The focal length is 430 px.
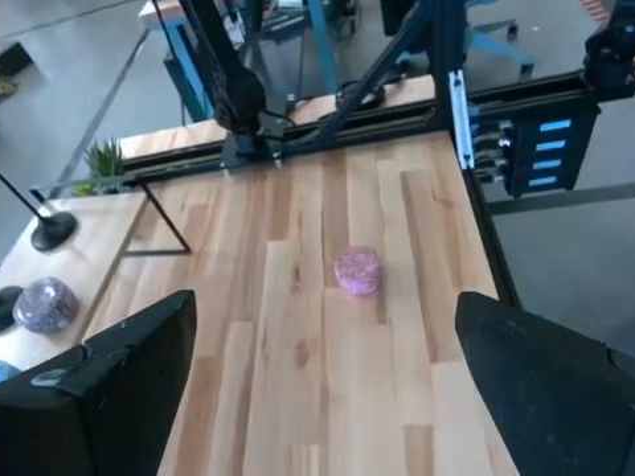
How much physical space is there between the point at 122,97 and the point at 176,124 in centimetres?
70.7

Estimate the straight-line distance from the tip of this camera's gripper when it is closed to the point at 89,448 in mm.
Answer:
63

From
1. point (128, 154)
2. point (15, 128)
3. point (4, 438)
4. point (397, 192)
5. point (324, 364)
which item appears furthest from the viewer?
point (15, 128)

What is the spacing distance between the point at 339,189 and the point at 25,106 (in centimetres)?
340.6

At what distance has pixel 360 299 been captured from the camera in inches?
23.51

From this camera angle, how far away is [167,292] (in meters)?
0.667

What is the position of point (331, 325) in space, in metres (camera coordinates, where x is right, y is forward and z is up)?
(0.018, 0.579, -0.118)

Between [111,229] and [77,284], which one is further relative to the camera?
[111,229]

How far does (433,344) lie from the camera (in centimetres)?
53.9

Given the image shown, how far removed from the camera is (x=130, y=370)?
0.070 meters

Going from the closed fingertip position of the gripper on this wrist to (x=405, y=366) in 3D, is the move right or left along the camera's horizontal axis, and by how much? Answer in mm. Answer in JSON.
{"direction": "right", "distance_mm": 104}

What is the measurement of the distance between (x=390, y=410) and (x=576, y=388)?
463 millimetres

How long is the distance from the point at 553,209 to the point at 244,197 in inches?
53.61

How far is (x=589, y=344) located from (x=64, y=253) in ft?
2.018

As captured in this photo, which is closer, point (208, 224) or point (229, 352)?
point (229, 352)

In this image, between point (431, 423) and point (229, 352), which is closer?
point (431, 423)

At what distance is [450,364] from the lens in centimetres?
51.9

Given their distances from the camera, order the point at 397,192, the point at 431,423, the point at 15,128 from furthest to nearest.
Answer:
the point at 15,128 → the point at 397,192 → the point at 431,423

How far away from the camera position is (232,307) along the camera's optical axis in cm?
62.6

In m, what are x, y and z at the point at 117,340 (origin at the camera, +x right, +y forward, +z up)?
(-0.036, 0.073, -0.018)

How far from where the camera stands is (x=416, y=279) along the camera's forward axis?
1.978ft

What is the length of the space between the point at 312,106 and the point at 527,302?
1003 mm

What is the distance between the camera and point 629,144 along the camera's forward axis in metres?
1.826

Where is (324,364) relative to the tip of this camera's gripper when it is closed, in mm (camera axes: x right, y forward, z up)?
(6, 435, -140)

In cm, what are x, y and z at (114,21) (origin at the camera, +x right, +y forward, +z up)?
(-192.8, 392.2, 205.4)

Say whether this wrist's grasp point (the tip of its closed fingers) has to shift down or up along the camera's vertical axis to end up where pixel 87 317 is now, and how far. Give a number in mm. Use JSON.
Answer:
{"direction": "down", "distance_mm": 73}

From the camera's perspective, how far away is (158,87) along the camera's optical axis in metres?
2.863
